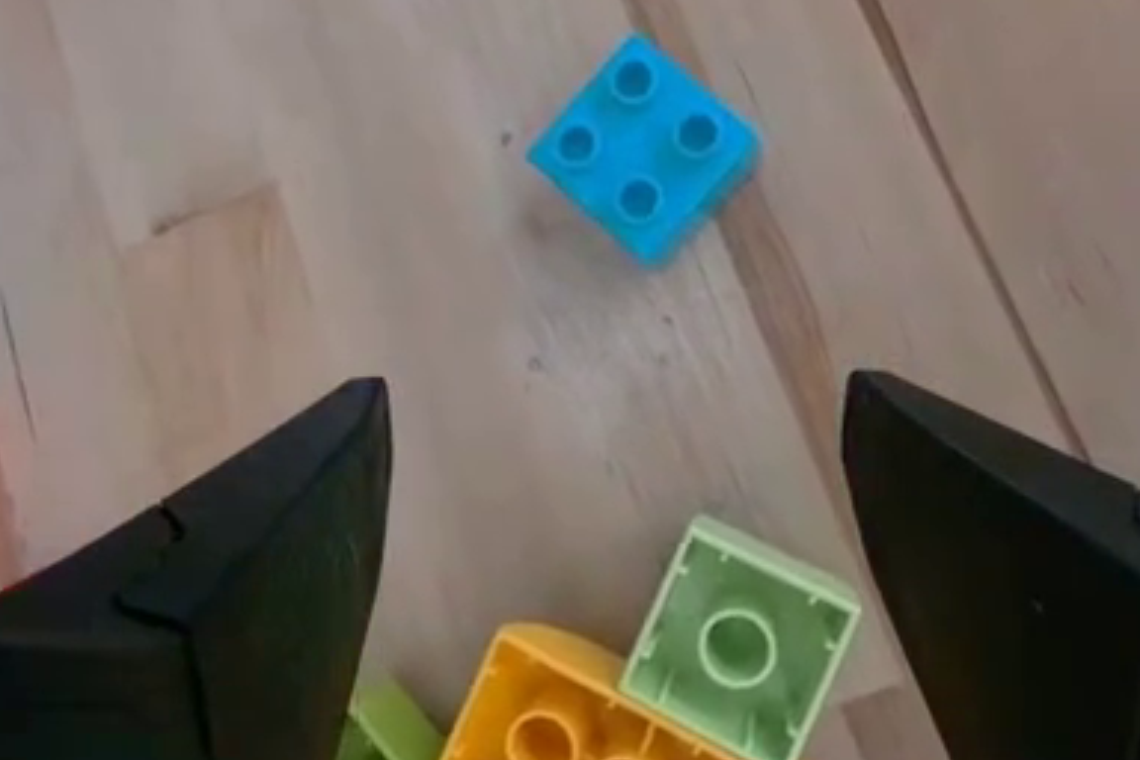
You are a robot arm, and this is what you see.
the pale green block at [743, 624] physical width - 3.2 cm
the light-blue block at [642, 149] depth (from camera) - 18.3 cm
